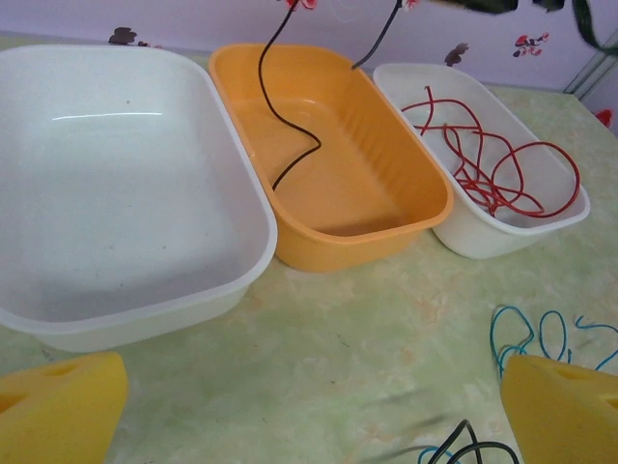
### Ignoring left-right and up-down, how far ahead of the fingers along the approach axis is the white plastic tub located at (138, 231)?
18.0 cm.

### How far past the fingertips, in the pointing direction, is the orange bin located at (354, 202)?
26.8 cm.

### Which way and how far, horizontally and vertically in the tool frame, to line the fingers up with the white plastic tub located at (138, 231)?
Left by 13.5 cm; down by 6.8 cm.

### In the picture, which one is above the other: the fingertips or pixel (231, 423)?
The fingertips.

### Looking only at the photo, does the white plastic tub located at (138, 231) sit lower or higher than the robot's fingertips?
Higher.

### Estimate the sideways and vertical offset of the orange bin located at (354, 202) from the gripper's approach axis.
Right by 3.8 cm; down by 8.3 cm.

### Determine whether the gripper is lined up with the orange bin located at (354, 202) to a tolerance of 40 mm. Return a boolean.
False

